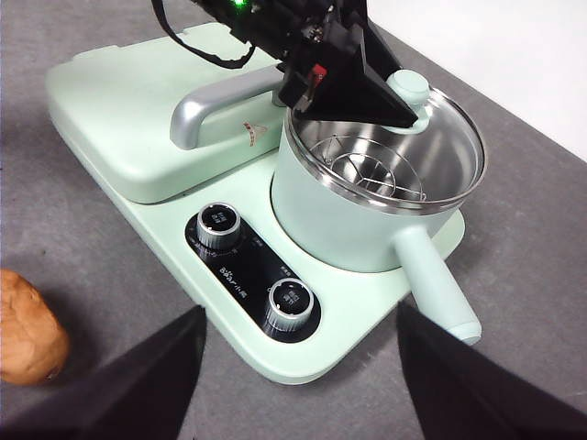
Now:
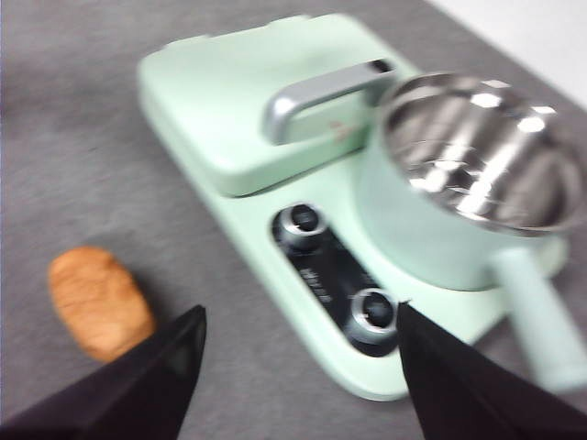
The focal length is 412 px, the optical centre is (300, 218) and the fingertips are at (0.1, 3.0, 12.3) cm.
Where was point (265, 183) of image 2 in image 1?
[180, 188]
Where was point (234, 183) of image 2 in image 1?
[147, 190]
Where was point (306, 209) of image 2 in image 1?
[221, 209]
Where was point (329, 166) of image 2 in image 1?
[246, 167]
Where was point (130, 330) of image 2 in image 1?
[43, 348]
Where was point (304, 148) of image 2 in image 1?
[218, 151]
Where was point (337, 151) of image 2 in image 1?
[254, 152]
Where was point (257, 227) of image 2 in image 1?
[173, 232]
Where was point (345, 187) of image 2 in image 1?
[262, 186]
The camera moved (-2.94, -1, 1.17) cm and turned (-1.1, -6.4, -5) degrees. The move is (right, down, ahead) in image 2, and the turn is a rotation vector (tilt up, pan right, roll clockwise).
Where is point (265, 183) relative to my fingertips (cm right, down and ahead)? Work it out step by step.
Match in image 1: (180, 188)
Lens distortion: small
With the camera's turn undone = (180, 188) rotated by (1.1, 6.4, 5) degrees = (232, 173)
Disparity in x = 232 - 265 = -33 px
Pixels from centre = 232 - 300 = -68 px
Depth = (focal length * move right - pixels from centre * move ahead) / disparity = (412 * (-2.94) - (-68) * 1.17) / (-33) = (-1211.28 - (-79.56)) / (-33) = -1131.72 / (-33) = 34.3 cm
Right of the camera = (x - centre x) * depth / focal length = (265 - 300) * 34.3 / 412 = -2.9 cm
Down from the camera = (y - centre y) * depth / focal length = (183 - 218) * 34.3 / 412 = -2.9 cm
Offset = (right, down, depth) - fingertips = (-2.9, -2.9, 34.3) - (0.1, 3.0, 12.3) = (-3.0, -5.9, 22.0) cm
If I closed now, would that point be between the fingertips? no
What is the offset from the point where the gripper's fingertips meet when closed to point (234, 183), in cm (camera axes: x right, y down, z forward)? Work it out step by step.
Match in image 1: (147, 190)
Lens distortion: small
With the camera's turn undone = (147, 190) rotated by (1.1, 6.4, 5) degrees = (200, 172)
Disparity in x = 200 - 234 = -34 px
Pixels from centre = 200 - 300 = -100 px
Depth = (focal length * move right - pixels from centre * move ahead) / disparity = (412 * (-2.94) - (-100) * 1.17) / (-34) = (-1211.28 - (-117)) / (-34) = -1094.28 / (-34) = 32.2 cm
Right of the camera = (x - centre x) * depth / focal length = (234 - 300) * 32.2 / 412 = -5.2 cm
Down from the camera = (y - centre y) * depth / focal length = (183 - 218) * 32.2 / 412 = -2.7 cm
Offset = (right, down, depth) - fingertips = (-5.2, -2.7, 32.2) - (0.1, 3.0, 12.3) = (-5.3, -5.7, 19.9) cm
If I closed now, would that point be between the fingertips? no
